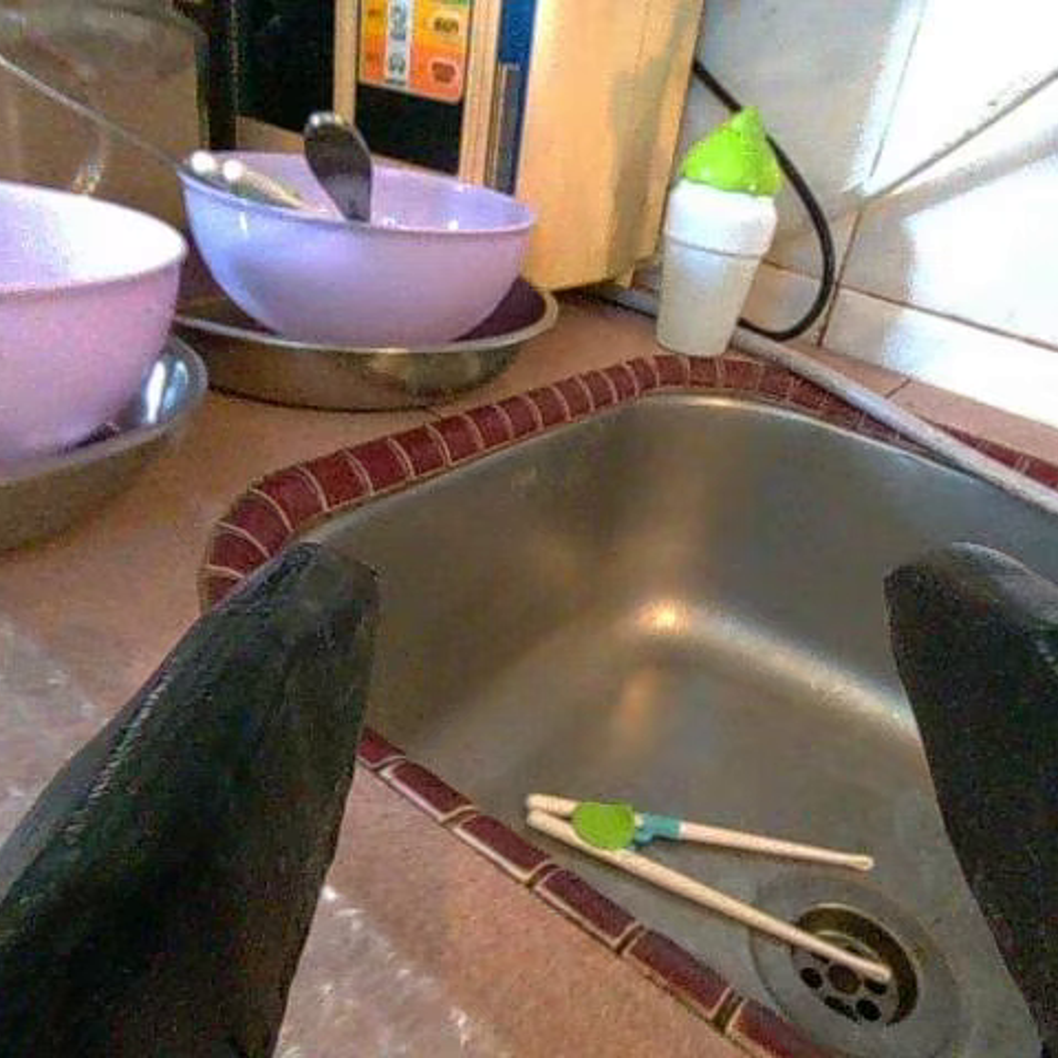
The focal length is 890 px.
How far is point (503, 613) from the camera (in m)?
0.387
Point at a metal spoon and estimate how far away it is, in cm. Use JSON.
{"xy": [336, 153], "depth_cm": 25.4}
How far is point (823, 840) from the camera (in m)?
0.390
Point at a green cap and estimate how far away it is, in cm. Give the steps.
Location: (732, 159)
Opposite edges: (686, 180), (770, 147)
Apparent size = √((770 − 686)² + (180 − 147)²) = 90 px
Real size ≈ 4.2 cm
Distance = focal length × real size ÷ apparent size = 890 × 4.2 ÷ 90 = 41.5 cm
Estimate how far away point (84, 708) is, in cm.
17.6
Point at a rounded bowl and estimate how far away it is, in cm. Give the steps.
Location: (415, 276)
Opposite edges: (194, 239), (519, 267)
Apparent size = √((519 − 194)² + (267 − 239)²) = 326 px
Real size ≈ 12.1 cm
Distance = focal length × real size ÷ apparent size = 890 × 12.1 ÷ 326 = 33.0 cm
